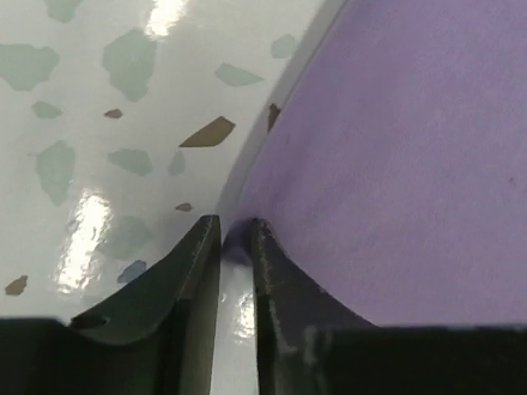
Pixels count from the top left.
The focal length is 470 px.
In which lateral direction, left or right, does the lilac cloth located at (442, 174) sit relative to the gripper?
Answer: right
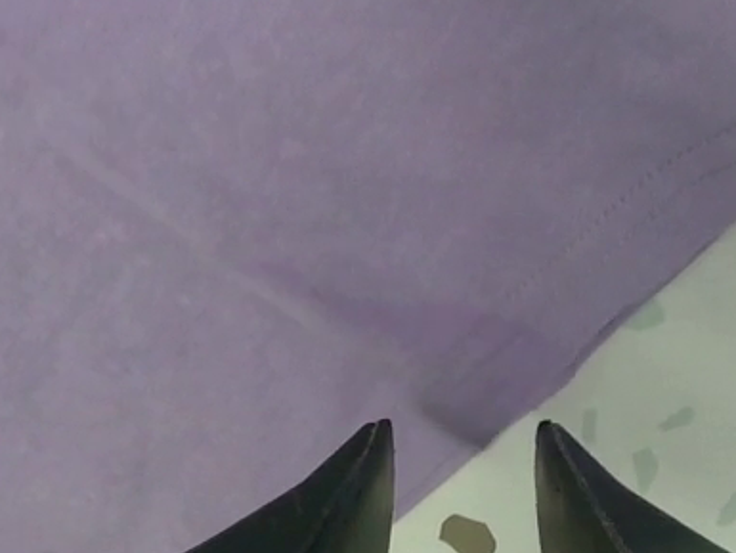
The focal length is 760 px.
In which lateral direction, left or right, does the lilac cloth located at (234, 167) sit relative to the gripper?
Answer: left
